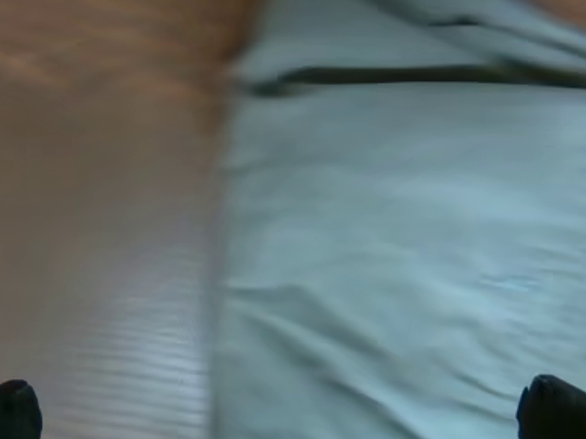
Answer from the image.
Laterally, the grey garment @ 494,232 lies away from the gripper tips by 10.9 cm right.
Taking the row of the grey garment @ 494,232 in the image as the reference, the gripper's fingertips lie below it.
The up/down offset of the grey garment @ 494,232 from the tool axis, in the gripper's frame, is 4.5 cm down.
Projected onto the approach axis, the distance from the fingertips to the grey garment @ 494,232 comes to 16.0 cm.
